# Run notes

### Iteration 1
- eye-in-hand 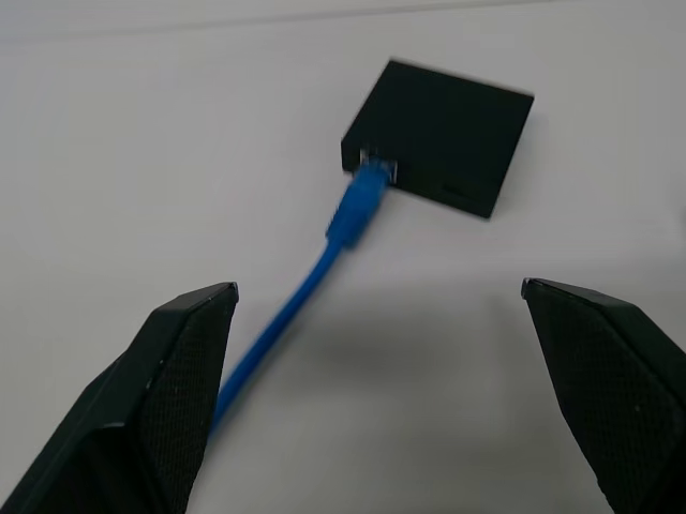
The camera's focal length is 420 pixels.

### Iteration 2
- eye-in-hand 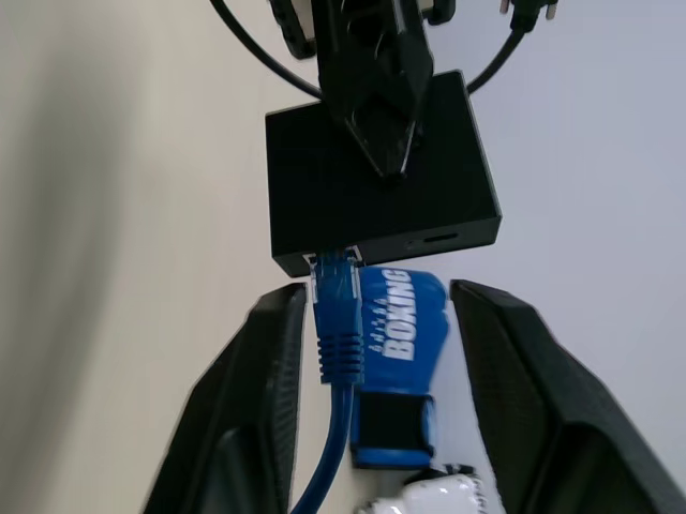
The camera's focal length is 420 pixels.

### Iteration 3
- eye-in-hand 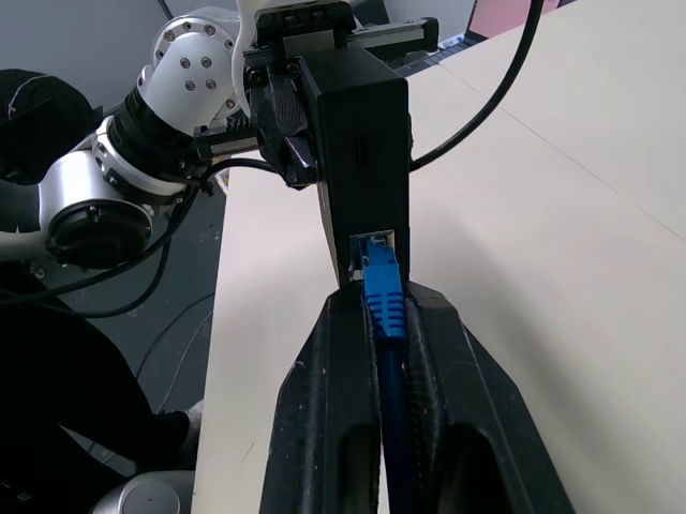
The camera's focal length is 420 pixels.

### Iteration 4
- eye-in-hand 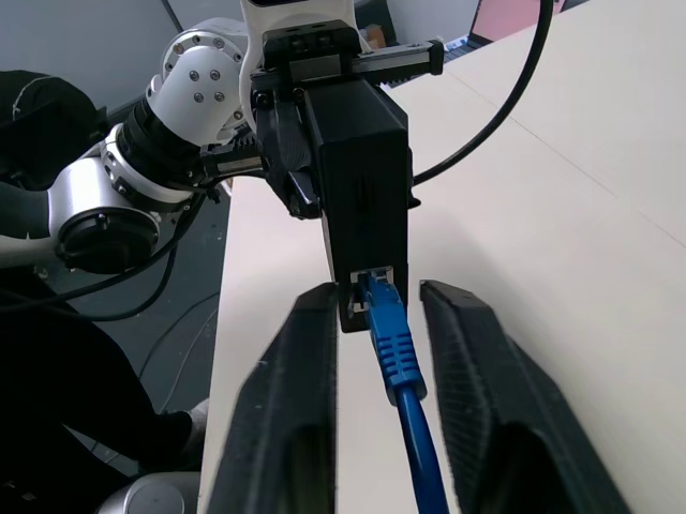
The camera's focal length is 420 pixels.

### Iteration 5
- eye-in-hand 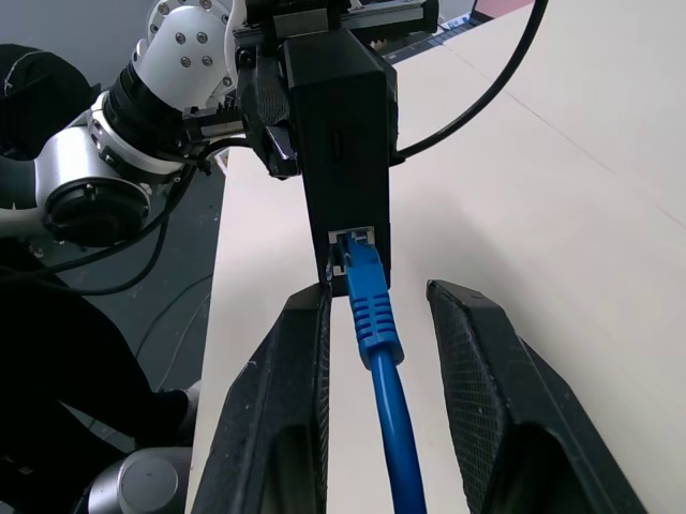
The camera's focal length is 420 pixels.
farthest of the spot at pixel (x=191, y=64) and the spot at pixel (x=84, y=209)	the spot at pixel (x=84, y=209)
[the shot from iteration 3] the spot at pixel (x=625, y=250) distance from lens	31cm
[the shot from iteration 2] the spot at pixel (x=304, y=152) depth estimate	12cm
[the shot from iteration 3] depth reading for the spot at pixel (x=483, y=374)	6cm
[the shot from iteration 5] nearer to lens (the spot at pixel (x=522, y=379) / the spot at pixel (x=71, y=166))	the spot at pixel (x=522, y=379)
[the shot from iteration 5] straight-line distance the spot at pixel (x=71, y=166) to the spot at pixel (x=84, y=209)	3cm
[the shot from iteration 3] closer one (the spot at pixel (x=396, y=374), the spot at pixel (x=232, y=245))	the spot at pixel (x=396, y=374)
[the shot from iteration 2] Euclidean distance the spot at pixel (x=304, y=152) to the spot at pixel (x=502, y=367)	8cm
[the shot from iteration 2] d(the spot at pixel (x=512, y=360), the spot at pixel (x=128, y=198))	20cm
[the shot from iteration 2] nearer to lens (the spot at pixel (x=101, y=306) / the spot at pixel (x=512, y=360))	the spot at pixel (x=512, y=360)
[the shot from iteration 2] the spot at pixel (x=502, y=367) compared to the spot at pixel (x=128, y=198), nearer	the spot at pixel (x=502, y=367)
